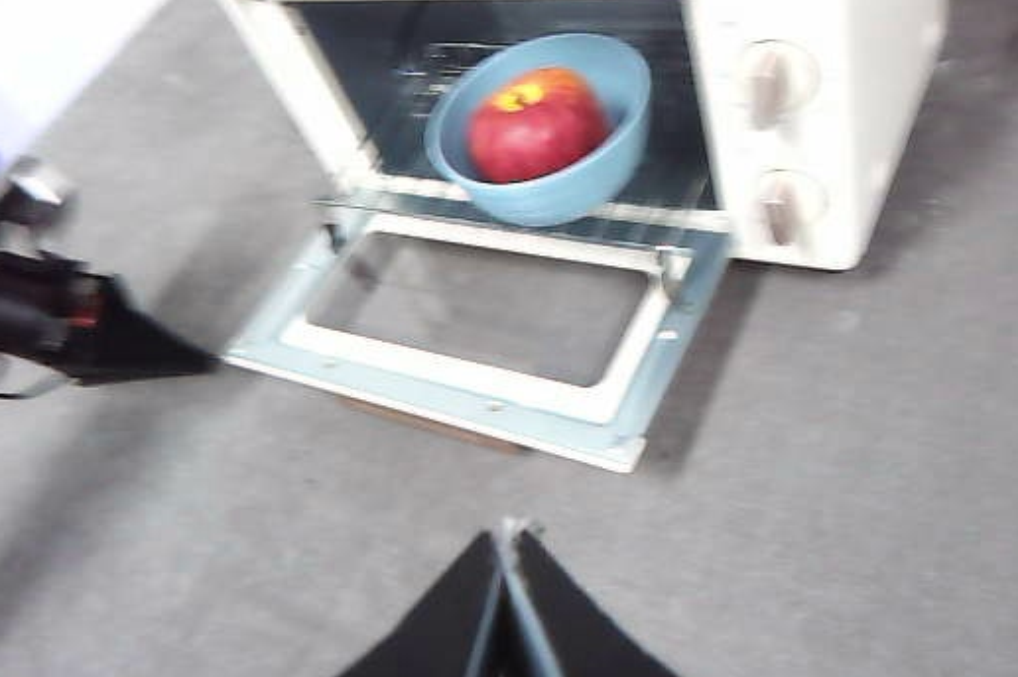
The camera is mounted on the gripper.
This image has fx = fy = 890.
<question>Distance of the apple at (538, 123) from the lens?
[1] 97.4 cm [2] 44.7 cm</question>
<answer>[2]</answer>
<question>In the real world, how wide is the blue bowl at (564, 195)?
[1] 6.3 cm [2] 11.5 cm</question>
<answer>[2]</answer>
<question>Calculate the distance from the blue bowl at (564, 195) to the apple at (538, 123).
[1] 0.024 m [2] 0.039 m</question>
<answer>[2]</answer>
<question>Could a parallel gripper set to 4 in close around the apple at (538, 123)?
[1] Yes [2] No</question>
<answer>[1]</answer>
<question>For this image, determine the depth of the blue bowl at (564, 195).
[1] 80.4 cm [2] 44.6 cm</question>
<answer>[2]</answer>
